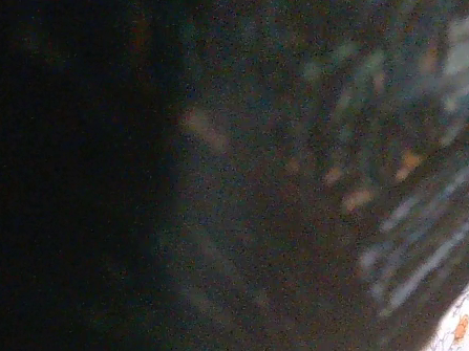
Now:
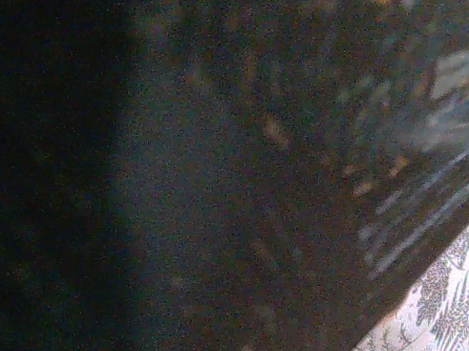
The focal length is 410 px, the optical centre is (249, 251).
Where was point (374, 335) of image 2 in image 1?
hidden
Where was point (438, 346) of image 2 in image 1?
out of view
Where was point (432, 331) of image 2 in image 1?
out of view
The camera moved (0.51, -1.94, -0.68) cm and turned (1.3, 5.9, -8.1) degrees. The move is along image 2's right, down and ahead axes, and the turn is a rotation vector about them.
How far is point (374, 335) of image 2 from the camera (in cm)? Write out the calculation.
In image 1: hidden, so can't triangulate
Estimated depth ≈ 25.0 cm
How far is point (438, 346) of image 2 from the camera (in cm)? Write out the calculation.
In image 1: out of view, so can't triangulate
Estimated depth ≈ 35.6 cm
